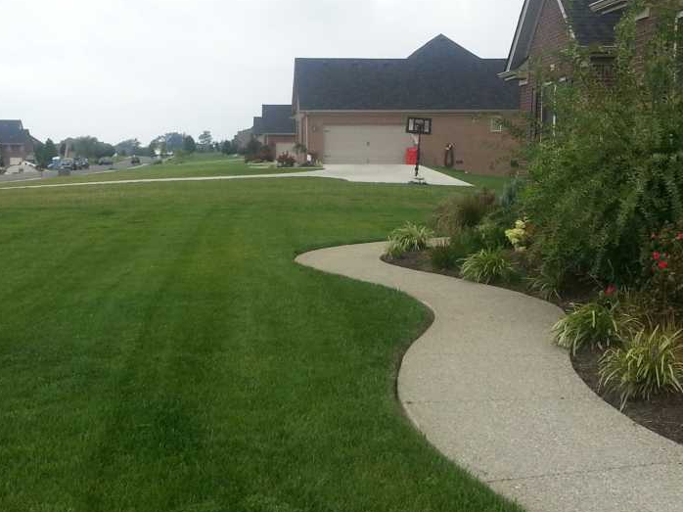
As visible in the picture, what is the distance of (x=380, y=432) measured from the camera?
5.89m

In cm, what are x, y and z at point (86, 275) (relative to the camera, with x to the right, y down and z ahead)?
(-317, 25, 1214)

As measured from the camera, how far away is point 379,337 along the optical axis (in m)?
8.60

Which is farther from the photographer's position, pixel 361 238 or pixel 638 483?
pixel 361 238

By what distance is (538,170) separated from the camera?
9653 millimetres

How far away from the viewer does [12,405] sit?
6403mm

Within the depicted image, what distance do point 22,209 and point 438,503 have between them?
67.6 feet

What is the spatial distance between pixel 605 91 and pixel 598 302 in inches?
83.1

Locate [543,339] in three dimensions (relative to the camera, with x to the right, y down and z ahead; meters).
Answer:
(1.78, 0.74, 8.67)

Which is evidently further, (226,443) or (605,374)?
(605,374)

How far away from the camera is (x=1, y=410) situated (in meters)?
6.29

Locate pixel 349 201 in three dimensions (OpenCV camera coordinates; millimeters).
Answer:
(208, -1404, 25595)

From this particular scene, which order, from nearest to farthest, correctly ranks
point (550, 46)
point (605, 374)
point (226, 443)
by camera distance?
point (226, 443) < point (605, 374) < point (550, 46)

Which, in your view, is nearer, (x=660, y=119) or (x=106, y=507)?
(x=106, y=507)

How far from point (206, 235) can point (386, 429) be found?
1148cm

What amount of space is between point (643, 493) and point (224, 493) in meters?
2.15

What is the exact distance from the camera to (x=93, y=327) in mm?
8874

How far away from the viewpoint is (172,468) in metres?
5.23

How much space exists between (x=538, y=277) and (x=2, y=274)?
6.55m

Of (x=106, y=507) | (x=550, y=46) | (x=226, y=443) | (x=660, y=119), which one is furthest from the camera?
(x=550, y=46)

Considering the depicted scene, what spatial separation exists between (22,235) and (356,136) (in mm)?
36006

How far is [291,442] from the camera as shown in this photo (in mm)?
5652

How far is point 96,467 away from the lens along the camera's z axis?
5.23 m
